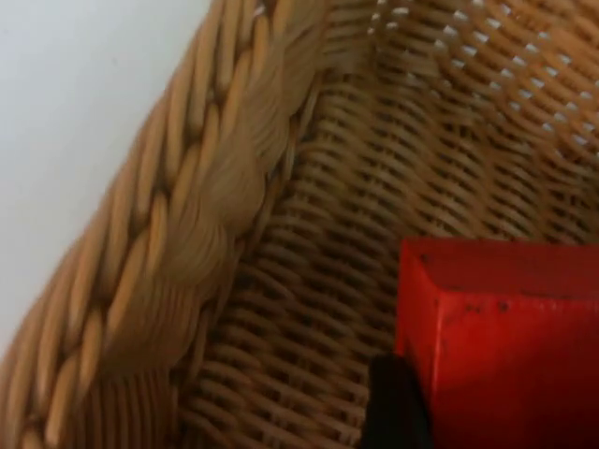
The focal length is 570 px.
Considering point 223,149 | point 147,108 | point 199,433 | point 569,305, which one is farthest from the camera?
point 147,108

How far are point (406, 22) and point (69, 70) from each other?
0.102 meters

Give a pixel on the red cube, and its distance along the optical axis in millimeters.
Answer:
[500, 340], 95 millimeters

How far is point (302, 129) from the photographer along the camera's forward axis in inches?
6.98

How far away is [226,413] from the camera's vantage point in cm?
15.8

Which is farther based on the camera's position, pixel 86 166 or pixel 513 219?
pixel 513 219

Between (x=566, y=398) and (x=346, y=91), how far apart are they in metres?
0.120

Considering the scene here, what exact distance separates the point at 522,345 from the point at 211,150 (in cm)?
6.9

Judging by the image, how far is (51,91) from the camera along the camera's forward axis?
0.566 ft

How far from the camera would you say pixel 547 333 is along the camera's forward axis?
9.4cm

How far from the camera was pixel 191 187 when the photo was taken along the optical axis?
0.115 m

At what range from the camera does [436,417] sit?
3.80 inches

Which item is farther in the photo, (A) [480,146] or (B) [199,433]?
(A) [480,146]

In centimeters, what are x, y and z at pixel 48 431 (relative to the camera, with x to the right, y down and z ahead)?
(-4.3, 3.3, 9.7)

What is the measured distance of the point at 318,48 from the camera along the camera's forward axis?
0.166m

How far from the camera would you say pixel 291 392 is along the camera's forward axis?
16.4 centimetres

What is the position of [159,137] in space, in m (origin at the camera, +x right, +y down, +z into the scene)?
(-0.028, -0.019, 0.113)

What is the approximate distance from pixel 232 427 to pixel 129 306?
0.219 feet
